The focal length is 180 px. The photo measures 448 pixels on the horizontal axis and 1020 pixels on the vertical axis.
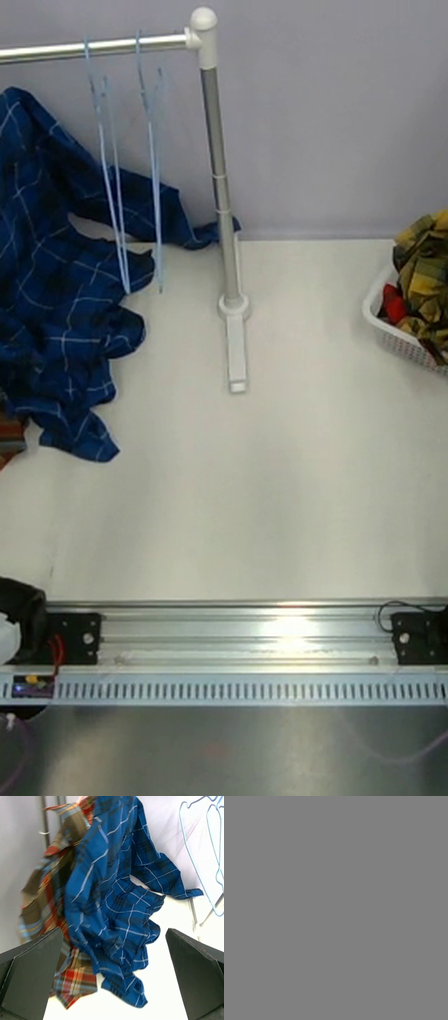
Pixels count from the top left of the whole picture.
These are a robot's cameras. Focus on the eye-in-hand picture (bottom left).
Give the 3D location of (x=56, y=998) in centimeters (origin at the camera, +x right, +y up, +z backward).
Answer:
(-14.6, -23.8, -47.7)

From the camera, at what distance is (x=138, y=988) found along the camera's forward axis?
1.607ft

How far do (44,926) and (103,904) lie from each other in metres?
0.281

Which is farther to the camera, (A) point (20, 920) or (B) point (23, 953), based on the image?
(A) point (20, 920)

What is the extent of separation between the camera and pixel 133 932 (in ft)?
1.736

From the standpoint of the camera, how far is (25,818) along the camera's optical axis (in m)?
0.464

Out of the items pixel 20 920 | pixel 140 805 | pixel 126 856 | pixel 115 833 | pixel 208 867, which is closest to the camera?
pixel 20 920

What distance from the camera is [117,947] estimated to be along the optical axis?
0.456 meters

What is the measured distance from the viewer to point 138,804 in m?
0.531

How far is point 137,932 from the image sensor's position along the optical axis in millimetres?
527

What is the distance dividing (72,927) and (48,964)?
0.222 m

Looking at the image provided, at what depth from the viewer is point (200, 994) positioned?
0.091m

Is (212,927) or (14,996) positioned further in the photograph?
(212,927)

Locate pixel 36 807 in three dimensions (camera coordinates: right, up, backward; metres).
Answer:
(-0.204, 0.273, -0.498)

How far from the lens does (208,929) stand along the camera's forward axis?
2.111 feet

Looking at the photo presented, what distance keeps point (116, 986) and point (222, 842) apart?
0.588 meters

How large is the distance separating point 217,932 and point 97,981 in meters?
0.489
